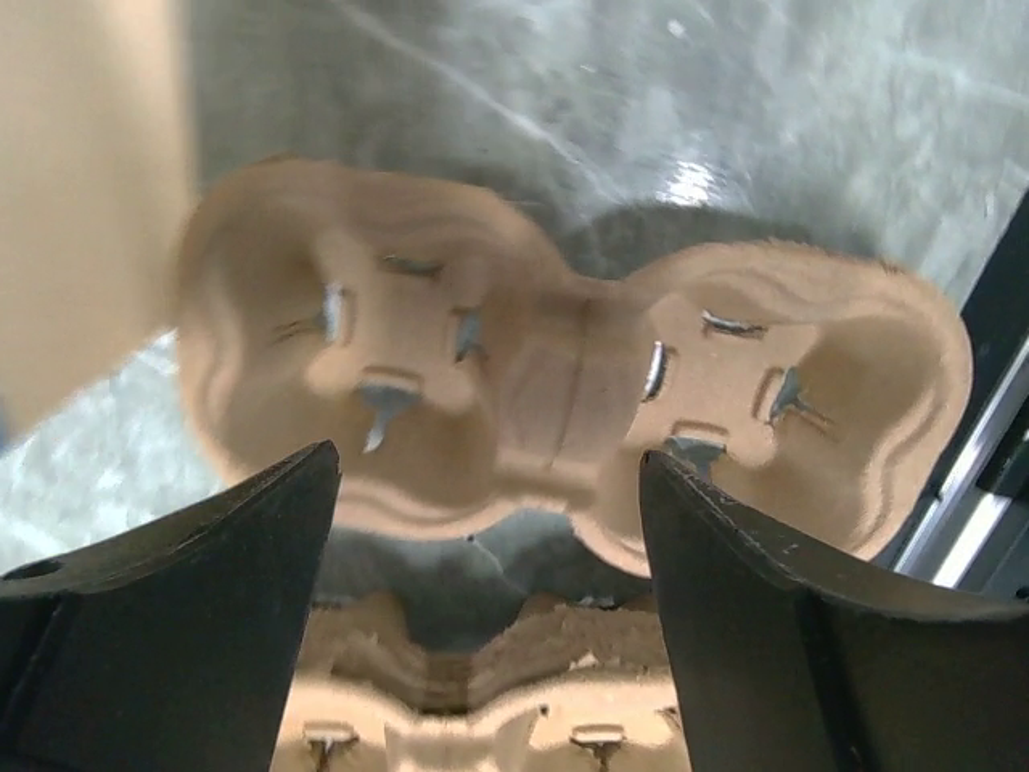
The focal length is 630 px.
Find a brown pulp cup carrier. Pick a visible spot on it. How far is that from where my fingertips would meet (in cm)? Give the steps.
Where the fingertips would meet: at (487, 465), depth: about 14.9 cm
Brown pulp cup carrier: at (394, 317), depth: about 20.9 cm
Forward = object depth - fingertip depth = 20.9 - 14.9 = 6.0 cm
Right of the fingertips: about -3.3 cm
Down from the fingertips: about -4.2 cm
Total distance = sqrt(forward^2 + right^2 + down^2) = sqrt(6.0^2 + (-3.3)^2 + (-4.2)^2) = 8.0 cm
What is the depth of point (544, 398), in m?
0.175
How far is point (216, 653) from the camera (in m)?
0.091
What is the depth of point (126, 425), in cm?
22.7
